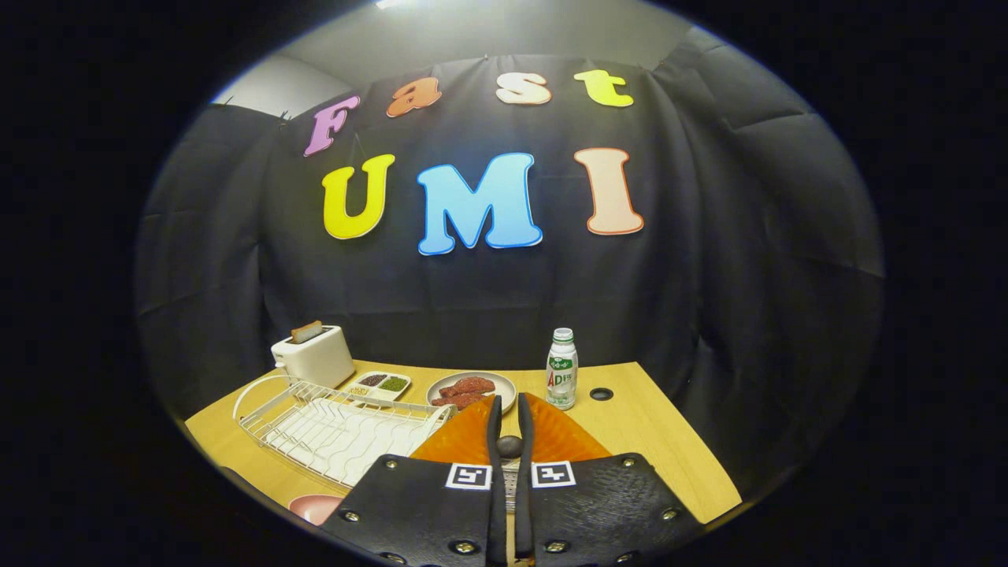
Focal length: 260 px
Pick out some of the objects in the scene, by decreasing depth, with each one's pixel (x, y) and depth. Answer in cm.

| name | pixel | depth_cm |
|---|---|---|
| colorful letter cutout | [337, 223] | 66.6 |
| colorful letter cutout | [502, 189] | 62.9 |
| colorful letter cutout | [613, 212] | 61.9 |
| round plate | [505, 387] | 56.5 |
| raw meat | [468, 384] | 56.4 |
| divided food tray | [377, 385] | 55.4 |
| white toaster | [325, 360] | 50.7 |
| bread slice | [299, 335] | 47.3 |
| white green bottle | [561, 368] | 45.0 |

